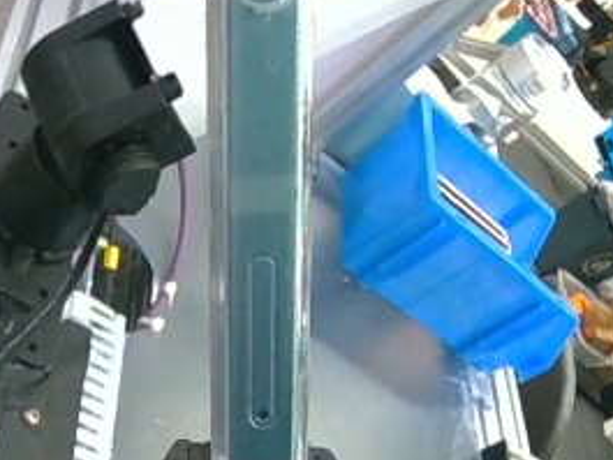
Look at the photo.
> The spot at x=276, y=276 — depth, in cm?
9.9
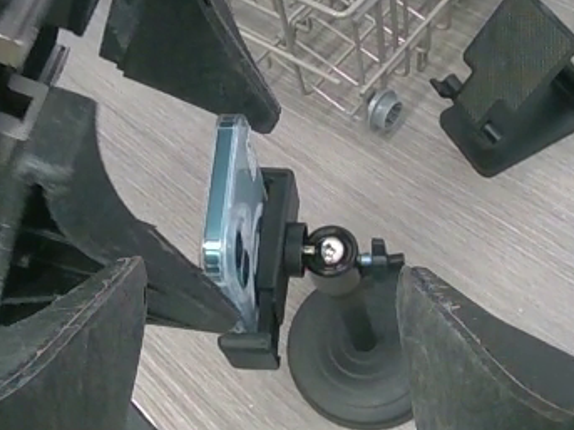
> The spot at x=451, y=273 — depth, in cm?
48.1
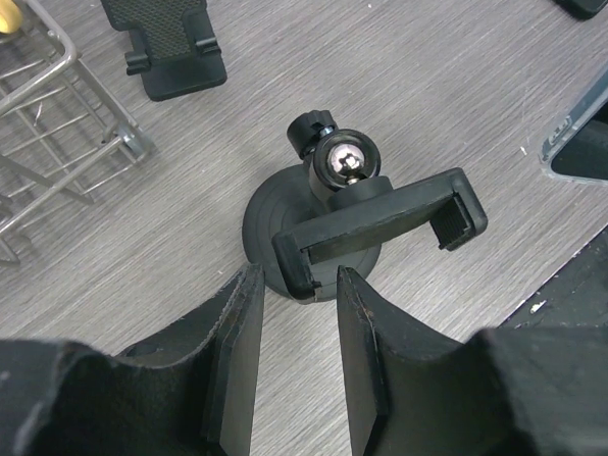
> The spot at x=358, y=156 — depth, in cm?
15.4
